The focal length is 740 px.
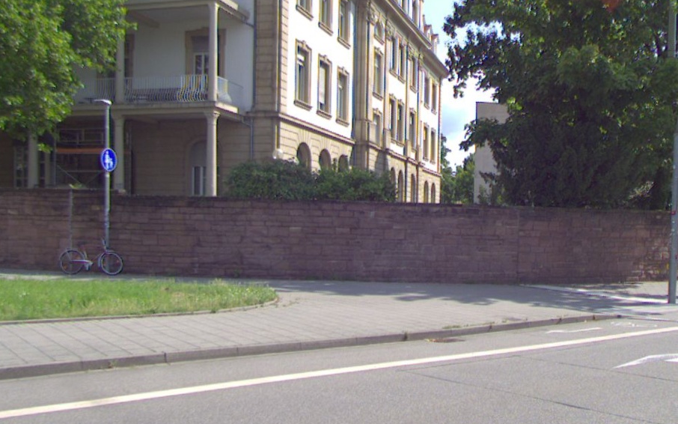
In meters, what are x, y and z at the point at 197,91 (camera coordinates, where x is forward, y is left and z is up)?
(33.21, 6.16, 5.07)

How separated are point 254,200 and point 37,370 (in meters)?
12.9

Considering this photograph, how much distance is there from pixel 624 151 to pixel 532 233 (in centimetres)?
353

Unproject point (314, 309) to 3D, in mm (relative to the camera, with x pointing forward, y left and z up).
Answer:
(13704, 437, -1738)

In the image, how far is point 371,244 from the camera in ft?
69.7

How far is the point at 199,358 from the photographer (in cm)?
950

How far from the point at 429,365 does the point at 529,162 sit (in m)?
14.3

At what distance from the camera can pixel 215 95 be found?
34246 millimetres

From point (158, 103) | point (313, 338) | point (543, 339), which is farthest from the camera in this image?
point (158, 103)

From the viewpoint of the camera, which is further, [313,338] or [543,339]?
[543,339]

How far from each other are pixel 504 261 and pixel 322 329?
1193cm

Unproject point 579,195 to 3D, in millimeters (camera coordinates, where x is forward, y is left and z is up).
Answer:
(22663, -7456, 488)

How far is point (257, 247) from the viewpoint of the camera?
21.0 meters

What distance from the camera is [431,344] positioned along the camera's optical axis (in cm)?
1085

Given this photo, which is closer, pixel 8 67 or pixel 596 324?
pixel 596 324

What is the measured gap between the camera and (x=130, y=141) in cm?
3564

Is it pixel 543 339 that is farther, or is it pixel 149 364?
pixel 543 339

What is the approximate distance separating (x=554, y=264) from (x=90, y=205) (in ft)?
45.5

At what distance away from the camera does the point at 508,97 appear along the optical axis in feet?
85.9

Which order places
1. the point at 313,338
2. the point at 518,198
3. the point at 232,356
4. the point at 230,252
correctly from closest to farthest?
1. the point at 232,356
2. the point at 313,338
3. the point at 230,252
4. the point at 518,198

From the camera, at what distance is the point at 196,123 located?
113 ft

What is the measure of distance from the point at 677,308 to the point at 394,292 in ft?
21.7

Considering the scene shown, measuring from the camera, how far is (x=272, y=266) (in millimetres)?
21081
